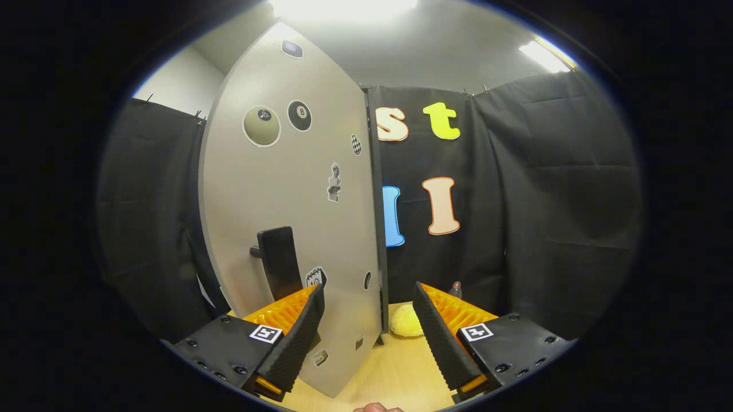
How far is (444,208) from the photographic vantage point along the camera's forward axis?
87.3 cm

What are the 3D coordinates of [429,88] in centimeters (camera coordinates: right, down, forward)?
(36.3, -89.8, 88.7)

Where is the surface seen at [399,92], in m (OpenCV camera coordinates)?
(0.165, -0.815, 0.880)

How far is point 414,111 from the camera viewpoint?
0.881m

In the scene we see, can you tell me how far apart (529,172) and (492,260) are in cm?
58.2

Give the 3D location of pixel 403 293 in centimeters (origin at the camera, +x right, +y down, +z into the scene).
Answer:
(16.3, 46.7, 86.3)

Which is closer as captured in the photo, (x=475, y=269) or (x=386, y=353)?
(x=386, y=353)

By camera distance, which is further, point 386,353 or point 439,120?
point 439,120

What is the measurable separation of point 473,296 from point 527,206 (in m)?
0.639

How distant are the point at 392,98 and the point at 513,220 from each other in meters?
1.009

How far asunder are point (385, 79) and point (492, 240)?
50.11 inches

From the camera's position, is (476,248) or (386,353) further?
(476,248)

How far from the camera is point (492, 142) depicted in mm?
857

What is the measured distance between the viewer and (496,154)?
0.846 meters

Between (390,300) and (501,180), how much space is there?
3.099ft

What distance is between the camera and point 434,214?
0.872 m

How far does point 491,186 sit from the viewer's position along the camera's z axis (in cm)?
85.8

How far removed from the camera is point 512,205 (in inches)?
30.78

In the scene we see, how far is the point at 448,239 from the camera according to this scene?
872 millimetres

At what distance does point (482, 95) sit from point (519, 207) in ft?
2.802

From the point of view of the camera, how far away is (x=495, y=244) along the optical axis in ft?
2.779
